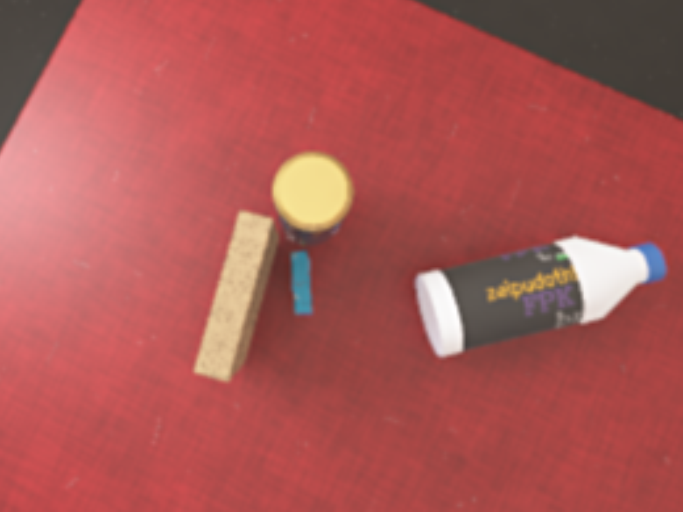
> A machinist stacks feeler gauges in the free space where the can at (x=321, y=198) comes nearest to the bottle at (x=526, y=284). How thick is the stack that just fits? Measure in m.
0.07 m
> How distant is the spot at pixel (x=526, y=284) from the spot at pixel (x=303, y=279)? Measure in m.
0.17 m
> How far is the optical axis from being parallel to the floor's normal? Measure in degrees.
5°
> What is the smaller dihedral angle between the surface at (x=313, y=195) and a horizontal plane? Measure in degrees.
0°
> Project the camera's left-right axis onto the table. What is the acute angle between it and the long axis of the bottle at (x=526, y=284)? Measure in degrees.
14°
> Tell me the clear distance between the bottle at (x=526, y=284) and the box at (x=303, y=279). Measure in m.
0.09 m
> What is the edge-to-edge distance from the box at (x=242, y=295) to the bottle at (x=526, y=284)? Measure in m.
0.12 m
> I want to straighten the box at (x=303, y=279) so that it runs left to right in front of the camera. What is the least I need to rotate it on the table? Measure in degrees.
85°
